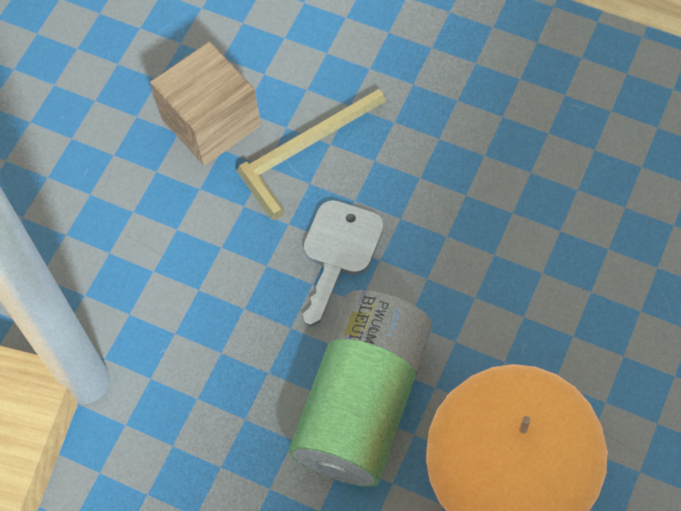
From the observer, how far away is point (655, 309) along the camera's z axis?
1.563ft

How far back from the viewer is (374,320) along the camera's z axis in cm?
44.3

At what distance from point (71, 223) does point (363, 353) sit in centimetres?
13.7

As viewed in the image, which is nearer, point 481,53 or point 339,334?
point 339,334

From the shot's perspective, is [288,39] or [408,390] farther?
[288,39]

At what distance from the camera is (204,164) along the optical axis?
50.8cm

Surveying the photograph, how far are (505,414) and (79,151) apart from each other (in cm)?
21.3

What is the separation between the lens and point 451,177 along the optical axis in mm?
503

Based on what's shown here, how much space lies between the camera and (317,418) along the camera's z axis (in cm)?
43.1

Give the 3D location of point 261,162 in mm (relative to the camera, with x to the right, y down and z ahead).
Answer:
(-31, -37, 503)

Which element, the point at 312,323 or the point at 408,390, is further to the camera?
the point at 312,323

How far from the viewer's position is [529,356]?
0.47 metres

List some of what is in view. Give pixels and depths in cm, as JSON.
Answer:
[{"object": "hex key", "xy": [295, 146], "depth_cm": 50.6}, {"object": "block", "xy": [206, 103], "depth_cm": 48.8}]

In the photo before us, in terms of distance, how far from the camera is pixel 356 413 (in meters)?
0.43

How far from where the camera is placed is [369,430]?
1.407 feet

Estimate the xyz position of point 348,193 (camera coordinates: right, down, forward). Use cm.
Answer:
(0.3, -2.4, 50.2)

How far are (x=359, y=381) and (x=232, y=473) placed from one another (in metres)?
0.06

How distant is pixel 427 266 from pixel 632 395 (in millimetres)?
90
